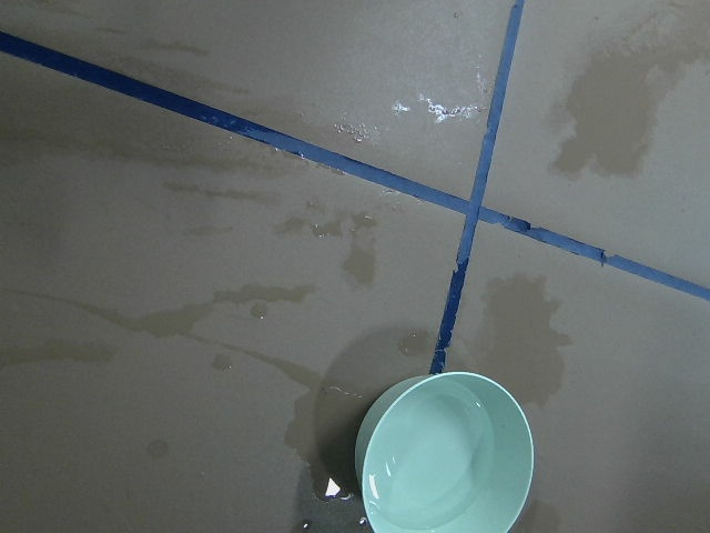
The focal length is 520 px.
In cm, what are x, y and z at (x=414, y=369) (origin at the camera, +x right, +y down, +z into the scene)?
(4.0, 6.9, 35.5)

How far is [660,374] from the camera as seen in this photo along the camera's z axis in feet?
1.42

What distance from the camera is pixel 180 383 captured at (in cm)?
30.2

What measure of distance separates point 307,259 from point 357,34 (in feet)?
0.50

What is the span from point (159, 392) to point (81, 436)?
0.05 meters

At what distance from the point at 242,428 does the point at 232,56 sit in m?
0.23

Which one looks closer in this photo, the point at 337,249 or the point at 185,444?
the point at 185,444

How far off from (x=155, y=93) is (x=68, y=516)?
0.793ft

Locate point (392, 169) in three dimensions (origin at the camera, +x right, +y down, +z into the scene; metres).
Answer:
(0.025, -0.068, 0.350)

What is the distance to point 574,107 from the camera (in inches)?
15.91

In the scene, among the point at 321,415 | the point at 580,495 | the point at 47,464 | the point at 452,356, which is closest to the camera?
the point at 47,464

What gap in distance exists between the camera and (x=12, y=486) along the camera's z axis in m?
0.27

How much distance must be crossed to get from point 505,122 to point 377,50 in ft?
0.36

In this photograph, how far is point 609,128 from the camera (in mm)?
417

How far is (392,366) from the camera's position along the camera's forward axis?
1.145 ft

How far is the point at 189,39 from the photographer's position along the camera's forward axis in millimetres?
305

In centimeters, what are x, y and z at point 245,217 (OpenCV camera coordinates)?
(-6.7, -3.2, 31.6)

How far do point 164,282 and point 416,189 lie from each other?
175 millimetres

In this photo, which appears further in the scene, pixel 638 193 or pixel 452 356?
pixel 638 193

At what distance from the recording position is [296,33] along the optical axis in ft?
1.07

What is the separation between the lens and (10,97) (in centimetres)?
27.3

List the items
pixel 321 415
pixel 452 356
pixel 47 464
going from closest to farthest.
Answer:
pixel 47 464
pixel 321 415
pixel 452 356

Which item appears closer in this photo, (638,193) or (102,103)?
(102,103)
